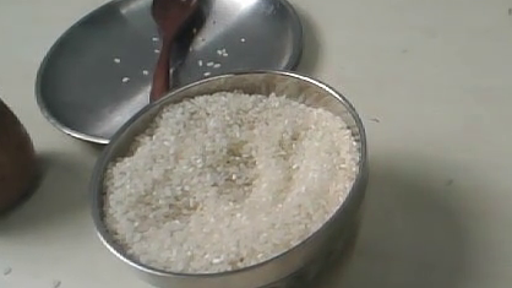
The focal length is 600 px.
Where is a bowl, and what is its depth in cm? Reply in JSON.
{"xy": [263, 280], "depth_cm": 25.7}
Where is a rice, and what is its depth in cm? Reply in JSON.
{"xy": [230, 178], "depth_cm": 31.4}
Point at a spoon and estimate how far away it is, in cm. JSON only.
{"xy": [174, 4], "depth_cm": 49.7}
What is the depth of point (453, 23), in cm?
44.3
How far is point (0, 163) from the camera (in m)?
0.364
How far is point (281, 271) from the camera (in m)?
0.258
